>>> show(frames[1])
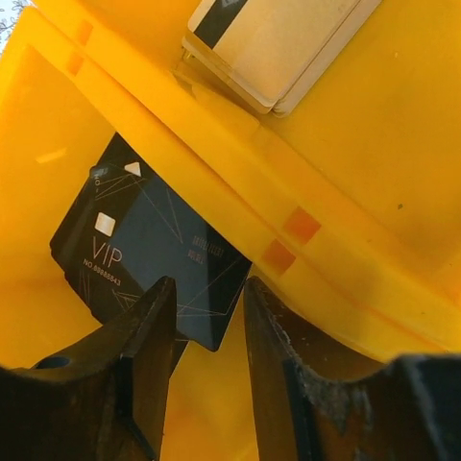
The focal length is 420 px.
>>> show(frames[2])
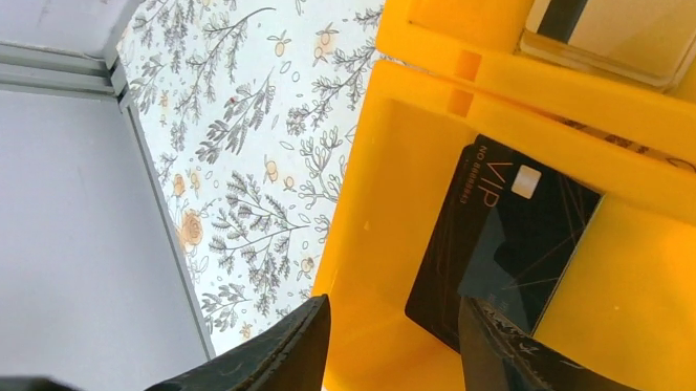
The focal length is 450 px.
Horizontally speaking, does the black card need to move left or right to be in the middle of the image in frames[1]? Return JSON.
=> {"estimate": "right"}
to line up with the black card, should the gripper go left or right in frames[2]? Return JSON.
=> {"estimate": "right"}
